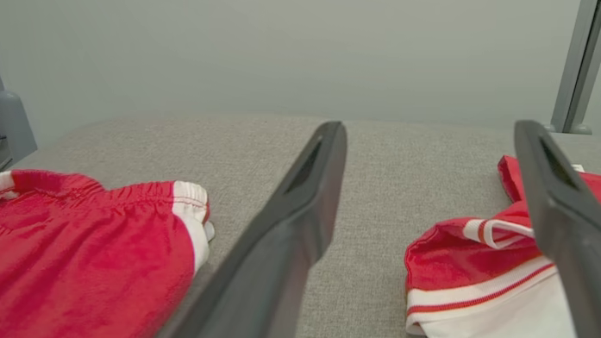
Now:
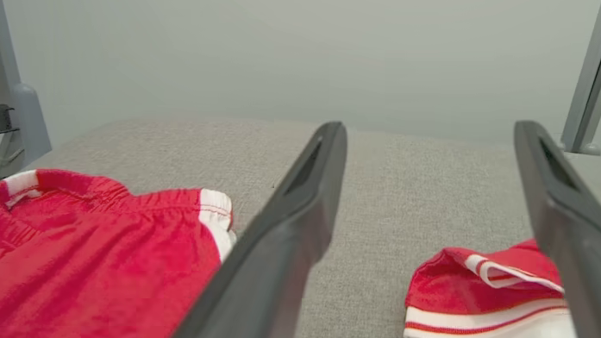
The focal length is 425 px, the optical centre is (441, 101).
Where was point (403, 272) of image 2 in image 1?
[384, 256]
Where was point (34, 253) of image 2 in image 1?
[4, 251]
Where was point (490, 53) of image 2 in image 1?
[475, 38]
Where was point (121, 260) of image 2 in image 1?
[92, 255]
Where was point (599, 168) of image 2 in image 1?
[589, 147]
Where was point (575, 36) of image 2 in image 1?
[560, 17]
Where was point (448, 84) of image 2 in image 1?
[435, 70]
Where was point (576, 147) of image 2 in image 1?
[567, 127]
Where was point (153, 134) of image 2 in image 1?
[133, 132]
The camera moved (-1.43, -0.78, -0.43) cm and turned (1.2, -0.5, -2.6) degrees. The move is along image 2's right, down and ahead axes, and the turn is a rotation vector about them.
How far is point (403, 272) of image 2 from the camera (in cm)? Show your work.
Match in image 1: (384, 256)
Lens distortion: small
Corrected for the turn = (384, 256) rotated by (-1.2, 0.5, 2.6) degrees = (380, 263)
Shift in x = 380 - 403 = -23 px
Pixels from centre = 380 - 441 = -61 px
Depth = (focal length * move right - pixels from centre * move ahead) / shift = (425 * (-1.43) - (-61) * (-0.43)) / (-23) = (-607.75 - 26.23) / (-23) = -633.98 / (-23) = 27.6 cm
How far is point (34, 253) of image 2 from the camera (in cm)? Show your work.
Match in image 1: (4, 251)
Lens distortion: too large to triangulate
Depth by eye ~ 21.2 cm
